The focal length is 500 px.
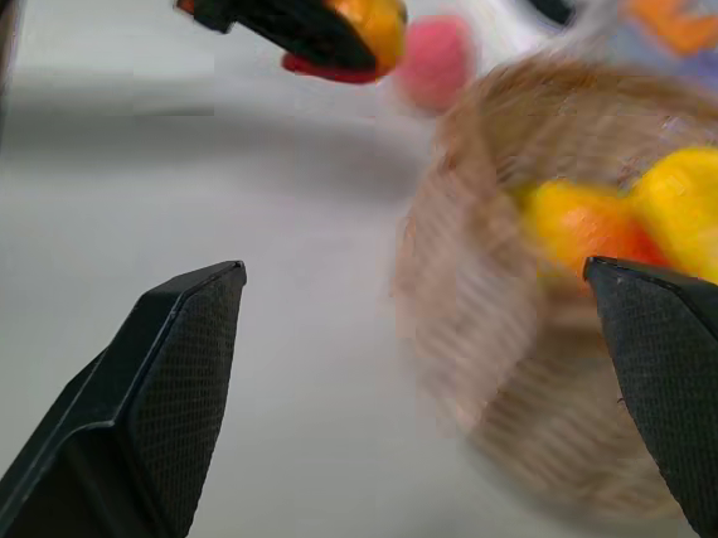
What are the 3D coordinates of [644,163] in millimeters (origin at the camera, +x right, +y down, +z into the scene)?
(162, -60, 274)

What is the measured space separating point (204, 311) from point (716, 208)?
0.229 metres

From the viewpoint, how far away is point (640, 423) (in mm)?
83

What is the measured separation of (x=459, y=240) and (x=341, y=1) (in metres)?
0.144

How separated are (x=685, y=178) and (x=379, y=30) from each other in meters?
0.162

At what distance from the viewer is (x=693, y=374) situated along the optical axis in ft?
0.227

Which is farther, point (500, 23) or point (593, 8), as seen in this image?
point (500, 23)

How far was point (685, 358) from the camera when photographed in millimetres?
71

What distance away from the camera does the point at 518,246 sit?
5.96 inches

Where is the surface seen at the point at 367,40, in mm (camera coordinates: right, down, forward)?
(4, -113, 242)

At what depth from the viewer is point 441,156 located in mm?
187

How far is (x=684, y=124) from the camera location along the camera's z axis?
0.844 feet

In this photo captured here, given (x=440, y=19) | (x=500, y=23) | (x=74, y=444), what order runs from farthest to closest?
(x=500, y=23)
(x=440, y=19)
(x=74, y=444)

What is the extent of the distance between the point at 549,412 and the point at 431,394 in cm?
5.8

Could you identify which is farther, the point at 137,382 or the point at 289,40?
the point at 289,40

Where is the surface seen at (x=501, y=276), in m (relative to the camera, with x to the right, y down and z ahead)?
(0.046, 0.002, 0.159)

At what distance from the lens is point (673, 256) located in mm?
221

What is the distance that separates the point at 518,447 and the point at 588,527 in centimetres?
4.1

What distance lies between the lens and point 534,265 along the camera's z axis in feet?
0.487

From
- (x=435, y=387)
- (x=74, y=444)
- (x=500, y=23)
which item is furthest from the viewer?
(x=500, y=23)

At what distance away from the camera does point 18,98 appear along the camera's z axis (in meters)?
0.301

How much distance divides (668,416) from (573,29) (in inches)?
8.90
